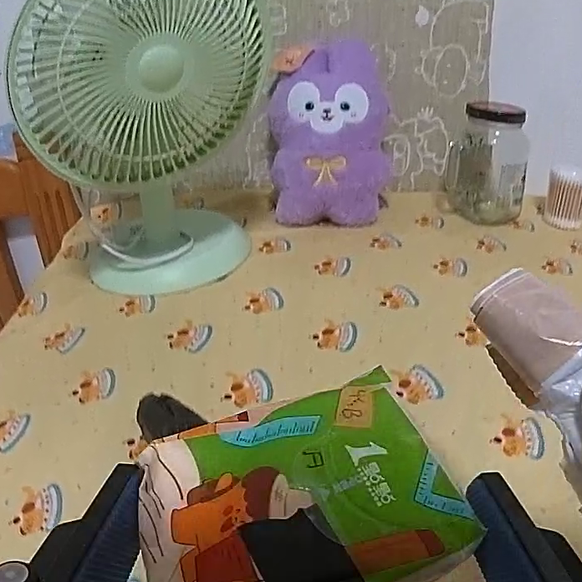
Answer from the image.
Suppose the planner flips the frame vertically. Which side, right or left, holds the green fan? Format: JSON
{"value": "left"}
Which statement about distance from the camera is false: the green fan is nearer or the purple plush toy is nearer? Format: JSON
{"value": "the purple plush toy is nearer"}
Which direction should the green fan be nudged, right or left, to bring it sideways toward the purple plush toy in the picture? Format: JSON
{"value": "right"}
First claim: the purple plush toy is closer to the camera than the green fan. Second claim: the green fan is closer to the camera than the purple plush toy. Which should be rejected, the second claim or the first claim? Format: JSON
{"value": "the first claim"}
